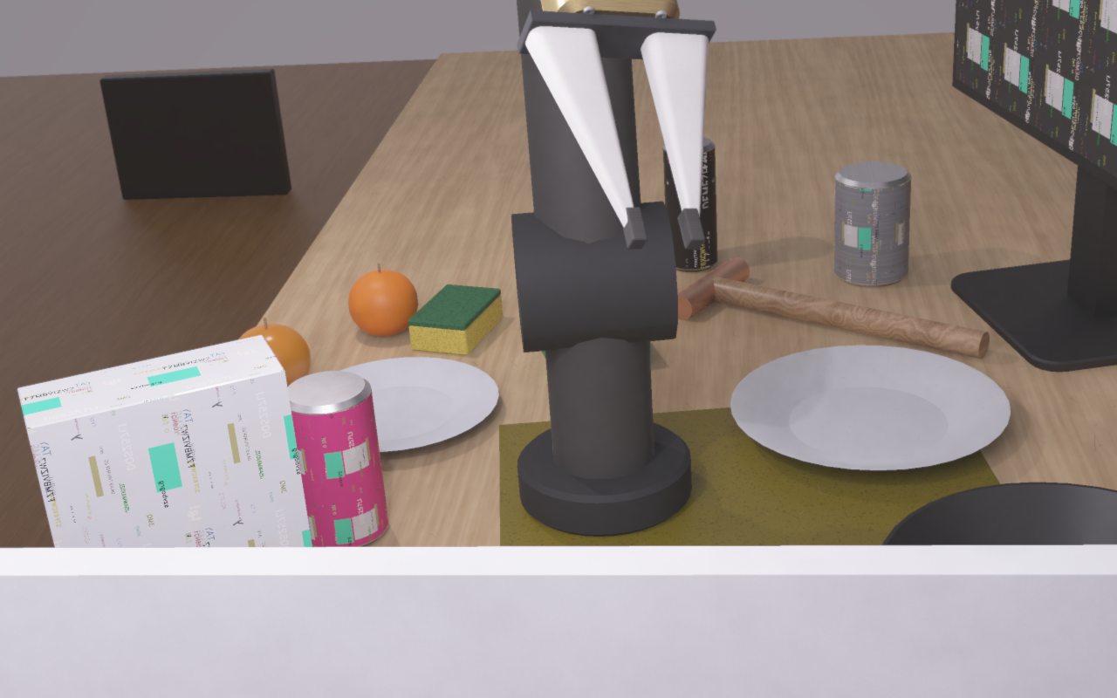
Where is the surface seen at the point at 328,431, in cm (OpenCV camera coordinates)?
(-16.4, 5.9, 108.6)

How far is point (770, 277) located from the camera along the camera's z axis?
1.562m

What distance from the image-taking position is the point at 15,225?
423.1 centimetres

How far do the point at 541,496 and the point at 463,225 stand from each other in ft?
2.257

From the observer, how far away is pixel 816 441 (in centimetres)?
122.9

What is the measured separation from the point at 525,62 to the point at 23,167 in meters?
4.053

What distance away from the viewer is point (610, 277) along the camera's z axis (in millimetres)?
1059

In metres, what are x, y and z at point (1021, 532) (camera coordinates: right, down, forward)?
(0.324, 0.129, 1.066)

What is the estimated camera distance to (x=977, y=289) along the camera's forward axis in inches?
58.05

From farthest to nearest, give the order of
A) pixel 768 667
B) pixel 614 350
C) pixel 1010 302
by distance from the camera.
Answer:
pixel 1010 302
pixel 614 350
pixel 768 667

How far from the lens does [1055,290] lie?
146.0 centimetres

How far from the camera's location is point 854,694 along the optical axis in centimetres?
59.0

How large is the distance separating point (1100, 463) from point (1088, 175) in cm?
32.2

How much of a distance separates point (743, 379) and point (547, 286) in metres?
0.304

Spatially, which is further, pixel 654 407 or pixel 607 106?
pixel 654 407

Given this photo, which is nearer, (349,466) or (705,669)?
(705,669)

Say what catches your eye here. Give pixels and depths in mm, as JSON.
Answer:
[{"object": "hammer", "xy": [825, 311], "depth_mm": 1427}, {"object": "can", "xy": [339, 458], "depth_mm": 1097}]

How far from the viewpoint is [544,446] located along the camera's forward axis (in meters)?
1.188
